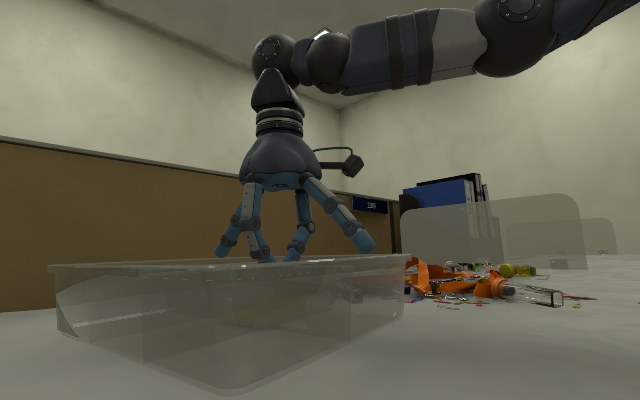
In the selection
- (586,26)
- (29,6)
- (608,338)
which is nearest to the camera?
(608,338)

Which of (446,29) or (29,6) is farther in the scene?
(29,6)

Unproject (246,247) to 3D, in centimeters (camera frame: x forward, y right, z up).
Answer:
(82.6, -18.8, -12.2)

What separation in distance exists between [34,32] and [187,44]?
1.078m

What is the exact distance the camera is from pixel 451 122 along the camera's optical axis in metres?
3.222

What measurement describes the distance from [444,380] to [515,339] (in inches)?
4.32

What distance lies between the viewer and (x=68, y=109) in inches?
87.21

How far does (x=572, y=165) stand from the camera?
8.218ft

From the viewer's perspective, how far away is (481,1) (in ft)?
1.112

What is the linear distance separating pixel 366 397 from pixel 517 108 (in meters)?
3.277

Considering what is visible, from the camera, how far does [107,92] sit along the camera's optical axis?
2.398 metres

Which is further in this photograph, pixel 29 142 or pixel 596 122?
pixel 596 122

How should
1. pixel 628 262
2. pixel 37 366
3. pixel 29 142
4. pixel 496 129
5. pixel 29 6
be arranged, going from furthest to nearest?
pixel 496 129
pixel 29 6
pixel 628 262
pixel 29 142
pixel 37 366

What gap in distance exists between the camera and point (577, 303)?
15.23 inches

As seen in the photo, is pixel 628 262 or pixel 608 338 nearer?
pixel 608 338

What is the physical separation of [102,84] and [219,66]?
1.062 m

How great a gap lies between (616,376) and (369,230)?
3.391ft

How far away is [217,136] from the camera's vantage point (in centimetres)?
299.7

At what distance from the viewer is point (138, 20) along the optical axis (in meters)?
2.601

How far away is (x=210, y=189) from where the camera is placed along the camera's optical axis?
77.6 centimetres

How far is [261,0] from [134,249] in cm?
240.4

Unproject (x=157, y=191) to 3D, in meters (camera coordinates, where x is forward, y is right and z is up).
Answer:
(0.690, -0.348, 0.018)

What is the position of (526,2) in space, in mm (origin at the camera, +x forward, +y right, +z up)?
(310, 199, 190)
